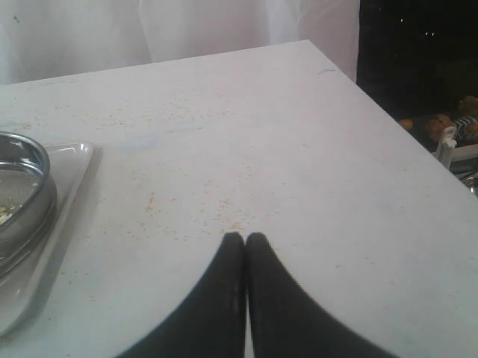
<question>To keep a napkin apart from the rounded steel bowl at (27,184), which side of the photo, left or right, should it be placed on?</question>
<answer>right</answer>
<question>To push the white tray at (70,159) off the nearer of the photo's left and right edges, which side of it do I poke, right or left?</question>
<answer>right</answer>
